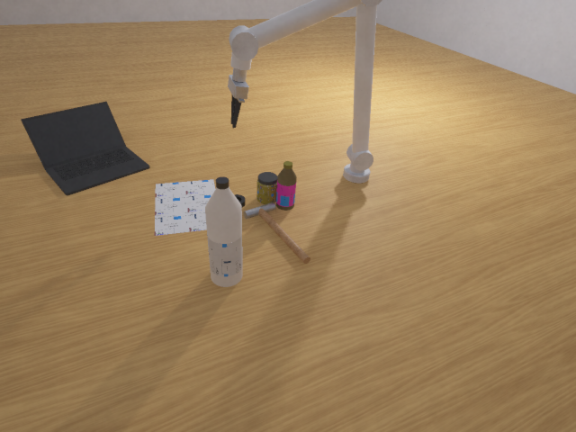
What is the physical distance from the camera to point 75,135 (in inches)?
58.26

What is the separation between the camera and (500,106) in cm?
230.1

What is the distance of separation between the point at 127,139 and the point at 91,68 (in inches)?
41.33

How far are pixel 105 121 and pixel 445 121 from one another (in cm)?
167.8

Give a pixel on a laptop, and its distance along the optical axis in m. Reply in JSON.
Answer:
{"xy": [82, 148], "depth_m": 1.492}

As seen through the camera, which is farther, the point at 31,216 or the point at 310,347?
the point at 31,216

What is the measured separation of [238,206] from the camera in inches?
35.87

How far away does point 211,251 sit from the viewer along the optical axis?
0.971 meters

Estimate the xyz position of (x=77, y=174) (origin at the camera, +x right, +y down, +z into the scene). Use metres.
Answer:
(-0.769, -0.153, 1.399)

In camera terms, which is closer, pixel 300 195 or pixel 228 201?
pixel 228 201

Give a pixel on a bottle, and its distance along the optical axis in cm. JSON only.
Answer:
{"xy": [286, 187], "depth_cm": 126.7}

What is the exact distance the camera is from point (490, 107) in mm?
2277

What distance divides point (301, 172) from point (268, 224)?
382 millimetres

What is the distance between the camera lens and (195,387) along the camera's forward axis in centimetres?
80.5

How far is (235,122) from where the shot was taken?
1.273 m

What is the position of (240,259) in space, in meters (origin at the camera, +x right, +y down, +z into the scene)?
(-0.125, 0.115, 1.008)

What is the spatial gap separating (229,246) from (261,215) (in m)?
0.334

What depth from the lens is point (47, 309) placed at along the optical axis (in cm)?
93.7

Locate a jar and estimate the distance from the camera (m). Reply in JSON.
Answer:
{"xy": [266, 187], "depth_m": 1.294}

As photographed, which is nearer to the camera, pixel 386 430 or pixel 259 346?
pixel 386 430
